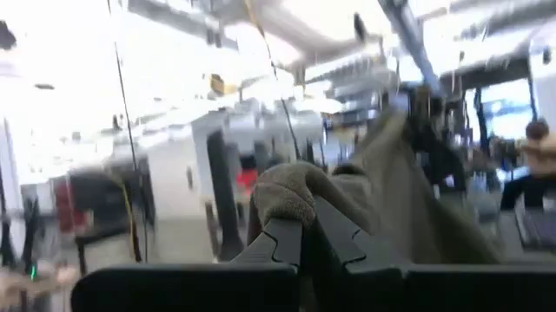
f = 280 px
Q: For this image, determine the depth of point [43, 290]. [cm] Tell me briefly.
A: The camera sees point [43, 290] at a depth of 210.2 cm.
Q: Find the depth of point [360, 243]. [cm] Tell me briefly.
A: The depth of point [360, 243] is 6.6 cm.
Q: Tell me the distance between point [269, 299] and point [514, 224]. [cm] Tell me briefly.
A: The direct distance between point [269, 299] and point [514, 224] works out to 144.4 cm.
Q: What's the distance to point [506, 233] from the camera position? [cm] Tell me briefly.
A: The camera sees point [506, 233] at a depth of 104.9 cm.
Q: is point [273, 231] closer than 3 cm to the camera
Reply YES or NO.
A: NO
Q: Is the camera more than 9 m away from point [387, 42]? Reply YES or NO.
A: NO
